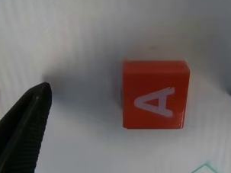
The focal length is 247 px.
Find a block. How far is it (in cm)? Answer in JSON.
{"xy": [155, 94], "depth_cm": 10.8}
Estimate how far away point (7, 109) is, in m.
0.132
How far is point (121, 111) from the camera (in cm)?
13.1
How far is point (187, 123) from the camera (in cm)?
13.4
